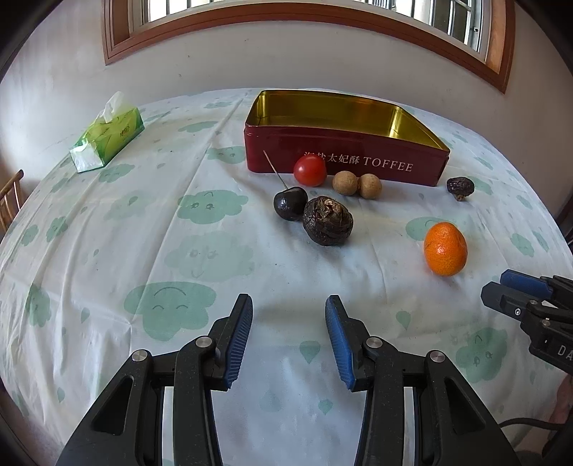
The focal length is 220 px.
Need to know the nearer one: the red TOFFEE tin or the dark wrinkled fruit.
The dark wrinkled fruit sits closer.
Which one's nearer, the red cherry tomato or the orange mandarin?
The orange mandarin is closest.
Determine the physical width of the red cherry tomato. (in centimetres)
It's about 3.0 cm across.
Guess how far the dark cherry is from the lens. (in centimetres)
Roughly 16.3 cm from the viewpoint.
